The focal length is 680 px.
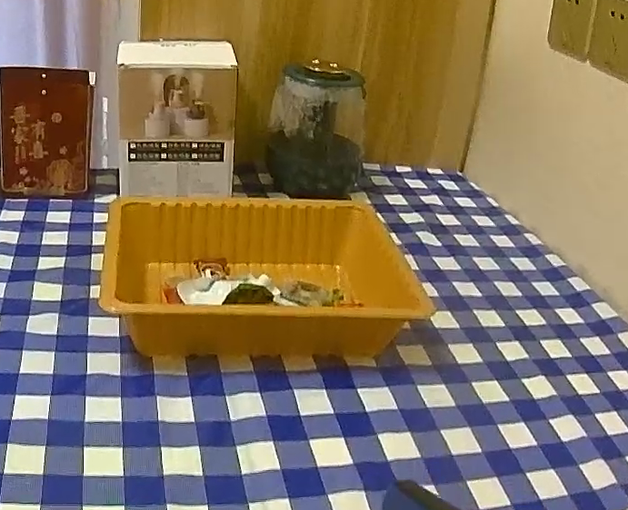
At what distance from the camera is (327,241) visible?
2.385ft

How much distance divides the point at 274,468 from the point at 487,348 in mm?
274

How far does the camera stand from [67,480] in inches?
16.38

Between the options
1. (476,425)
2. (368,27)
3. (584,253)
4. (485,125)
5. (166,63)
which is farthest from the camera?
(485,125)

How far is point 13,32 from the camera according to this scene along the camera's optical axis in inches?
59.02

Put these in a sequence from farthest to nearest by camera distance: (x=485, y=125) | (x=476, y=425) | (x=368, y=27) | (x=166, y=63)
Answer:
(x=485, y=125)
(x=368, y=27)
(x=166, y=63)
(x=476, y=425)

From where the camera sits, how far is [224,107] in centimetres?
75.4

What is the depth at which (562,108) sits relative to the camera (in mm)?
840

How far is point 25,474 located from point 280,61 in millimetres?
656

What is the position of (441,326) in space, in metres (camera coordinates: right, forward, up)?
(0.128, 0.669, -0.068)

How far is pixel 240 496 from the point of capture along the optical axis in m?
0.436

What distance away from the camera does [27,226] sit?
718 millimetres

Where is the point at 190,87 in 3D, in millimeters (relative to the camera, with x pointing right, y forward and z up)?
(-132, 732, 188)

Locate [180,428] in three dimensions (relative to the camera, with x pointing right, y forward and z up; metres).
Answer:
(-0.097, 0.485, -0.129)

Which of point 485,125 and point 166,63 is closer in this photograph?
point 166,63

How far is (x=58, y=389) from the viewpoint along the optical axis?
496 millimetres

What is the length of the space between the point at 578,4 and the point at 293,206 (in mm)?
463

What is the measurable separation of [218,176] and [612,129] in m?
0.480

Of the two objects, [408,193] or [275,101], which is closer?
[275,101]

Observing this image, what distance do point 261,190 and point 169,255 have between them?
0.228 m

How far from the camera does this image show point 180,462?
0.455m

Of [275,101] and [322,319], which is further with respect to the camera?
[275,101]

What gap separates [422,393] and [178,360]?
209 millimetres
